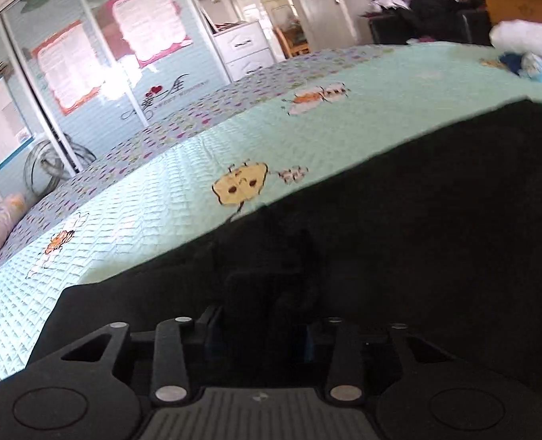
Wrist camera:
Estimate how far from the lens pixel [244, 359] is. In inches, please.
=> 5.0in
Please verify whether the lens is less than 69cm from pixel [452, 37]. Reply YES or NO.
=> NO
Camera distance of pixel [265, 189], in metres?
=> 0.320m
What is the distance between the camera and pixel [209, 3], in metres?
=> 2.144m
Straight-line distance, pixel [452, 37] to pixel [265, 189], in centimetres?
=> 155.2cm
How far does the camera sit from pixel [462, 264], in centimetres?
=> 15.6cm
